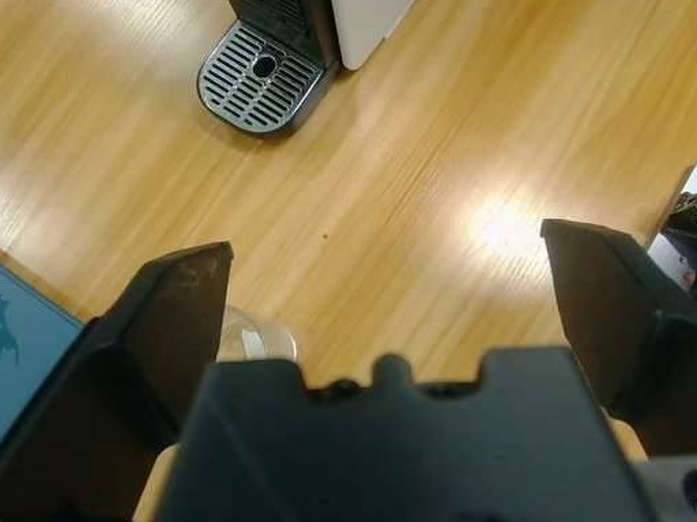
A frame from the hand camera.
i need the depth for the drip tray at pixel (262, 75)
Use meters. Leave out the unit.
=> 0.324
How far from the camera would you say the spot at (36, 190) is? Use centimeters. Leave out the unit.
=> 35.3
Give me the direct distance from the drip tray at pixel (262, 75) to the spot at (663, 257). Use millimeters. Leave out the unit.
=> 340
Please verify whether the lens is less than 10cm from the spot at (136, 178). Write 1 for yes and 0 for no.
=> 0
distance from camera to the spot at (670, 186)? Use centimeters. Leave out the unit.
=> 30.5
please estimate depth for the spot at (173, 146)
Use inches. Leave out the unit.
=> 13.7
